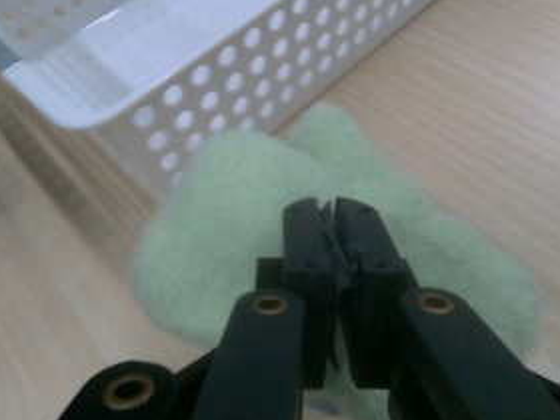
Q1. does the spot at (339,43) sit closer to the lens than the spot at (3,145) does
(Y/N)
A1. Y

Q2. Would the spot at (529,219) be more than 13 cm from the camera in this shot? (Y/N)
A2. Y

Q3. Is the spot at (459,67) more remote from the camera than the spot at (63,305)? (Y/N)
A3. Y

